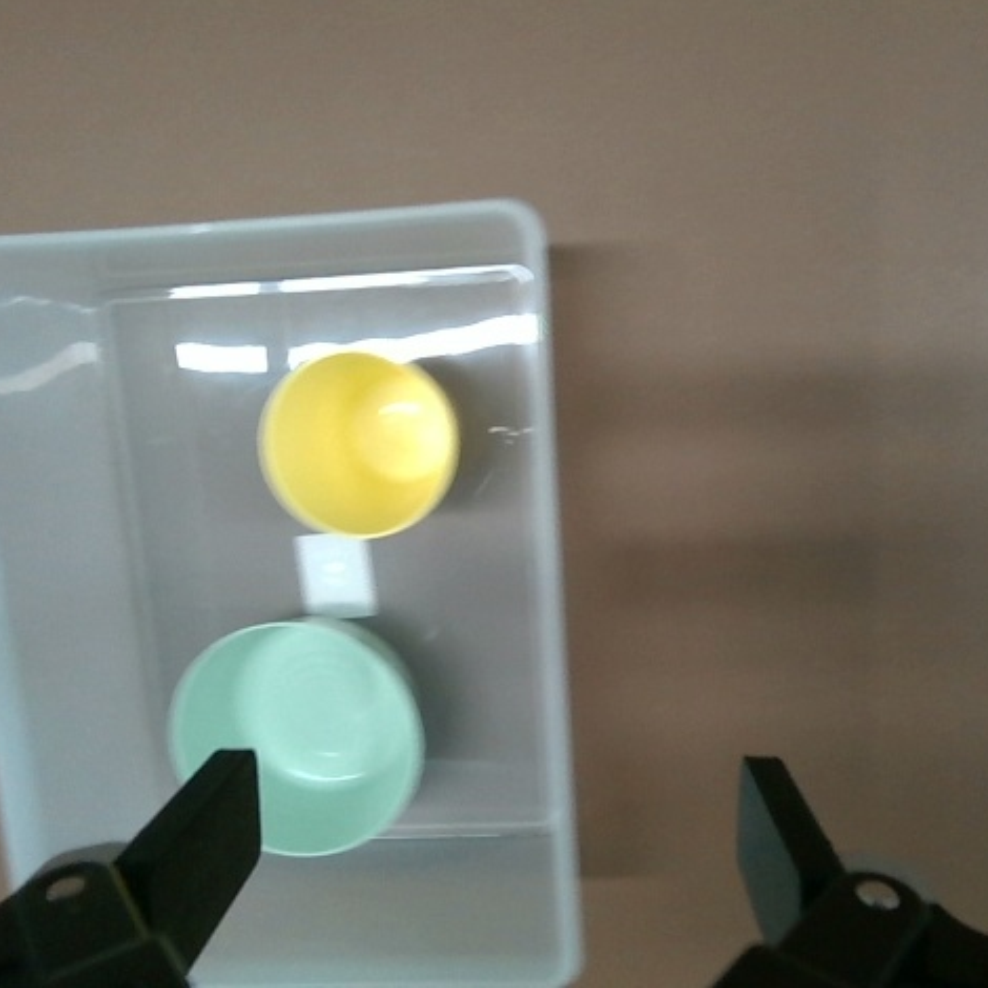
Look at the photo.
In the wrist camera, up or down from the end effector centerline, how far is the yellow cup?

Moving 6.7cm up aligns it.

Must the jaws be moved left so they line up with the yellow cup?

yes

Is the mint-green bowl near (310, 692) located at the right of the gripper, in this picture?

no

Measured only along the gripper's pointing direction, how far away from the fingertips is the yellow cup?

23.9cm in the pointing direction.

